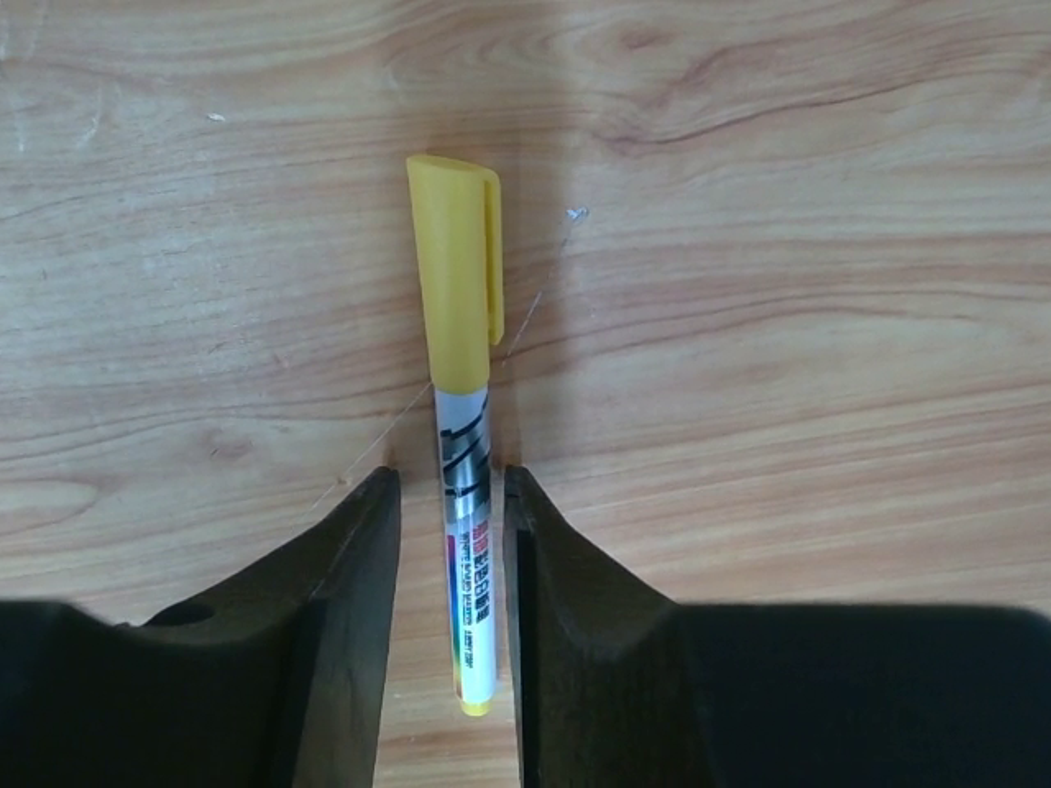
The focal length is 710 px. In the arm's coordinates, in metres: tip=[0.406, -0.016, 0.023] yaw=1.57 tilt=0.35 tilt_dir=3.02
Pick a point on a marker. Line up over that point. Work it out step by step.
Marker: at (454, 187)
Spot straight below the gripper: (451, 482)
Offset right in the picture ≈ 0.001 m
Offset up in the picture ≈ 0.064 m
Picture right, in the arm's axes = (cos(yaw), sin(yaw)) = (cos(1.57), sin(1.57)) = (0.001, 1.000)
Picture up, in the arm's axes = (-sin(yaw), cos(yaw)) = (-1.000, 0.001)
Move = offset right × picture right + offset up × picture up = 0.001 × (0.001, 1.000) + 0.064 × (-1.000, 0.001) = (-0.064, 0.001) m
Goal = tip + move = (0.406, -0.016) + (-0.064, 0.001) = (0.342, -0.015) m
Distance to move = √((-0.064)² + 0.001²) = 0.064 m
Lined up before moving (within 0.02 m)? 0.064 ≥ 0.02, so no
